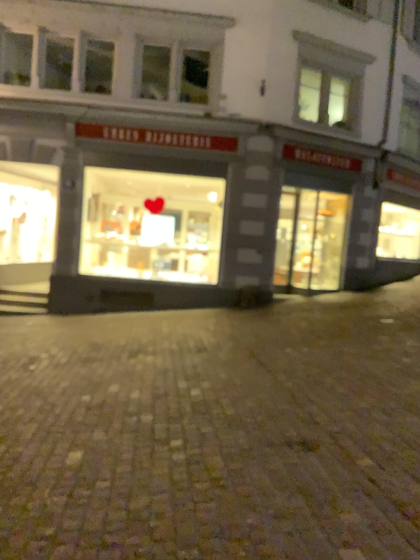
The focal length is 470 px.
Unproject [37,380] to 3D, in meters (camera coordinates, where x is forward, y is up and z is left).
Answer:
(4.66, -1.06, 1.70)

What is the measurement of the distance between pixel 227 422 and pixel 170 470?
2.54 ft

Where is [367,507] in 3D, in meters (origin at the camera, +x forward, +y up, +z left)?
(2.22, -1.10, -0.75)

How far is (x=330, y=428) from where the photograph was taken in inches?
126

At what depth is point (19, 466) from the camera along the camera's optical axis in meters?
2.80

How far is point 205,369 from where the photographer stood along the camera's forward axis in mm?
4816

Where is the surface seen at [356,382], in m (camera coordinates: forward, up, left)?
(4.17, -0.97, -1.31)

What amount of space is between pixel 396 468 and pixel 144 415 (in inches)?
71.1

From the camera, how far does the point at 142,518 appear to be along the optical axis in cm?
220

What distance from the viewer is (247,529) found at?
208 centimetres

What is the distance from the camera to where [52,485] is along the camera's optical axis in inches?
100

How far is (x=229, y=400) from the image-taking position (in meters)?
3.83

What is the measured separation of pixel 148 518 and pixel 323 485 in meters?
0.91

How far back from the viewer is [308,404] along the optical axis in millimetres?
3664

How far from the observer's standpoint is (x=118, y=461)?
281cm
